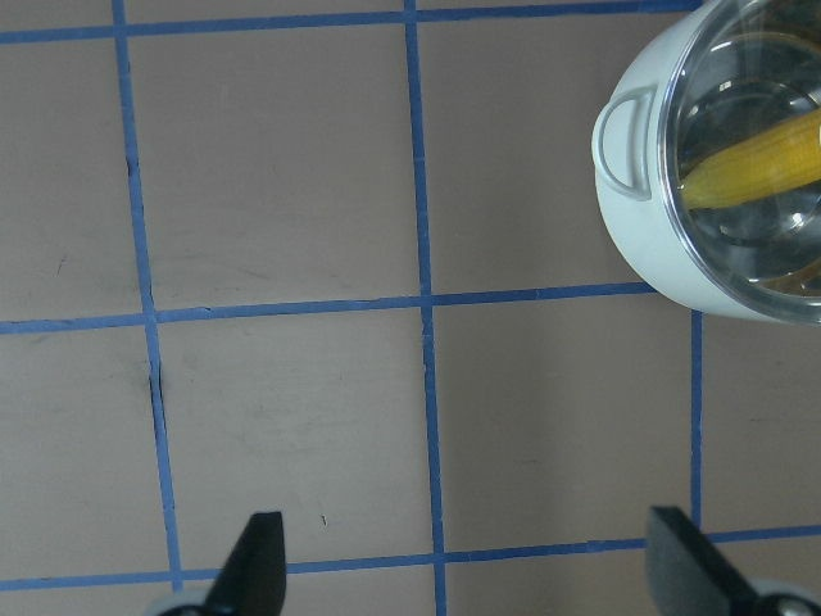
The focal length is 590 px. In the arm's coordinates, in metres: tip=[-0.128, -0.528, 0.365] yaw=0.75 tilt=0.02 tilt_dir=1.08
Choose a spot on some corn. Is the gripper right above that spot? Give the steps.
Corn: pixel (776, 161)
Going straight down, the gripper lands at: (419, 335)
Offset right in the picture ≈ 0.258 m
Offset up in the picture ≈ 0.137 m
Picture right, in the arm's axes = (cos(yaw), sin(yaw)) = (cos(0.75), sin(0.75)) = (0.732, 0.682)
Picture up, in the arm's axes = (-sin(yaw), cos(yaw)) = (-0.682, 0.732)
Move = offset right * picture right + offset up * picture up = 0.258 * (0.732, 0.682) + 0.137 * (-0.682, 0.732) = (0.095, 0.276) m
Goal = tip + move = (-0.128, -0.528) + (0.095, 0.276) = (-0.033, -0.252) m
Length of the move = sqrt(0.095^2 + 0.276^2) = 0.292 m
Lined up (within 0.02 m)? 0.292 >= 0.02, so no
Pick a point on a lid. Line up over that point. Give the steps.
Lid: pixel (739, 135)
Going straight down, the gripper lands at: (419, 335)
Offset right in the picture ≈ 0.255 m
Offset up in the picture ≈ 0.164 m
Picture right, in the arm's axes = (cos(yaw), sin(yaw)) = (cos(0.75), sin(0.75)) = (0.732, 0.682)
Picture up, in the arm's axes = (-sin(yaw), cos(yaw)) = (-0.682, 0.732)
Move = offset right * picture right + offset up * picture up = 0.255 * (0.732, 0.682) + 0.164 * (-0.682, 0.732) = (0.075, 0.294) m
Goal = tip + move = (-0.128, -0.528) + (0.075, 0.294) = (-0.053, -0.234) m
Length of the move = sqrt(0.075^2 + 0.294^2) = 0.303 m
Already lined up (within 0.02 m)? 0.303 >= 0.02, so no
